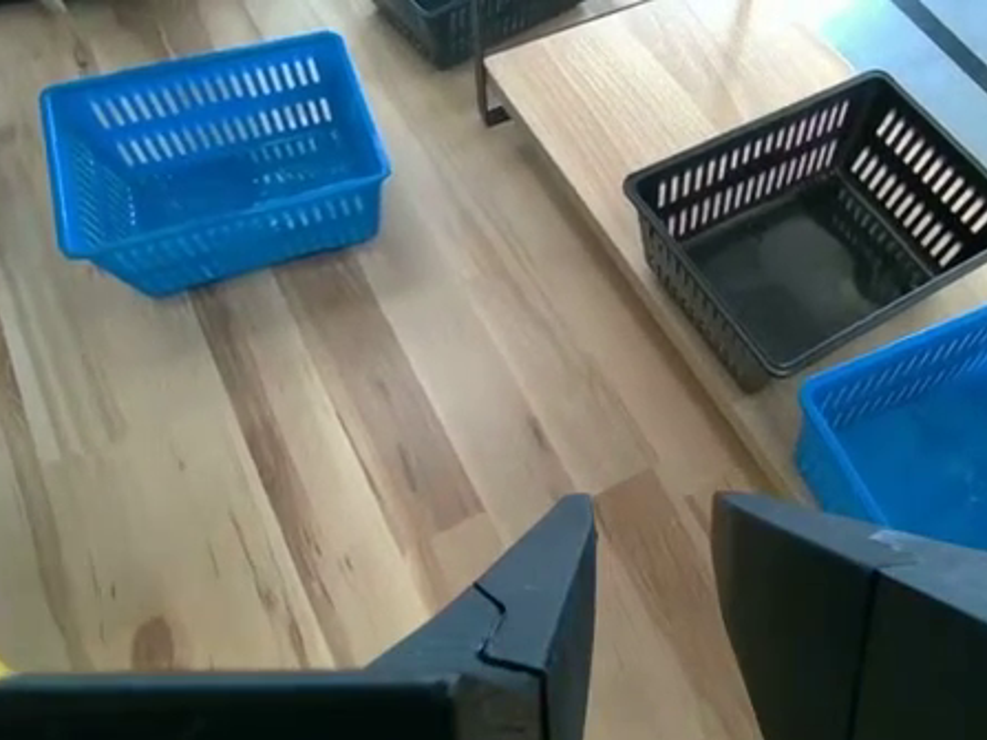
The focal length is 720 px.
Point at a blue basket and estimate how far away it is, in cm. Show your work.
Location: (219, 166)
Edges: (193, 59), (238, 272)
Size in the image = sqrt((238 - 193)**2 + (272 - 59)**2) = 218 px
True size ~ 11.8 cm
Depth = focal length * true size / size in the image = 720 * 11.8 / 218 = 39.0 cm
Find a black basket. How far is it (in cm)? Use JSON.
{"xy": [824, 213], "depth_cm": 39.4}
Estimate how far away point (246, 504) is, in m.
0.332
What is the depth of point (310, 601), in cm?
31.7
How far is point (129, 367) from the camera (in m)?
0.356
